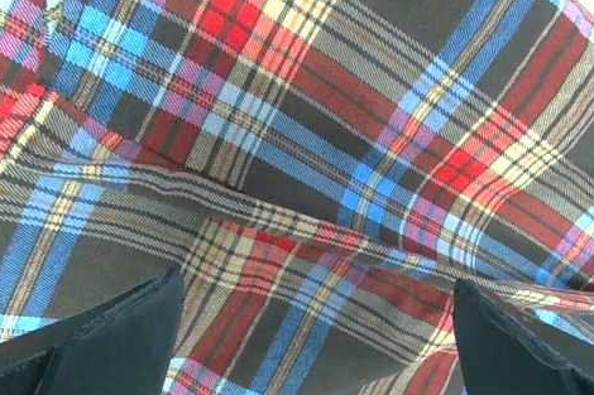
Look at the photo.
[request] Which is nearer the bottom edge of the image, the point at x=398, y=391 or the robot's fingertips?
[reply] the point at x=398, y=391
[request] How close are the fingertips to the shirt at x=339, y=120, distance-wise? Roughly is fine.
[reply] approximately 0.08 m
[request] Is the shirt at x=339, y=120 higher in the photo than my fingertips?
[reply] yes
